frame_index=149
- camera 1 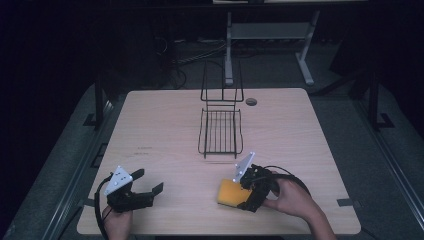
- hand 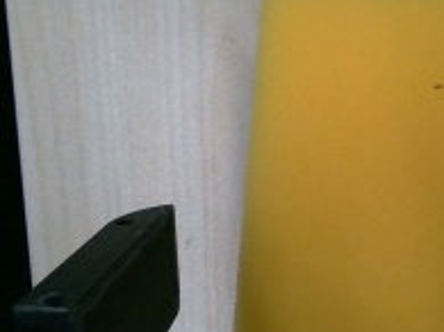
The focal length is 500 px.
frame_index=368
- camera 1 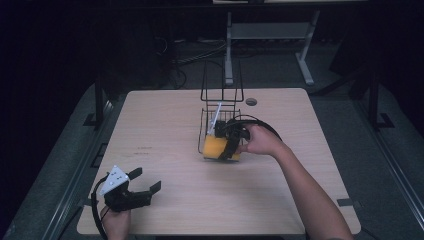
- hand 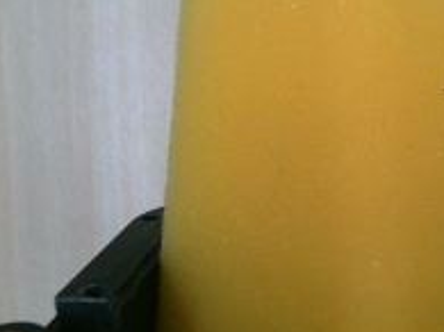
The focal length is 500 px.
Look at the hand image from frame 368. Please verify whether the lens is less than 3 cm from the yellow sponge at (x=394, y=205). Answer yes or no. no
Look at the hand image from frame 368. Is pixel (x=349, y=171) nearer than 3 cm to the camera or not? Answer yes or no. no
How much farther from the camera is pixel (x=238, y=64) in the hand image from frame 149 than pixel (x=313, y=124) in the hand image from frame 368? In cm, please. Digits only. 9.4
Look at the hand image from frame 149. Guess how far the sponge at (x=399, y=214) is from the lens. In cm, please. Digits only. 10.3
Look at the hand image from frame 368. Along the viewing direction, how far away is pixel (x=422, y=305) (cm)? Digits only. 5.7
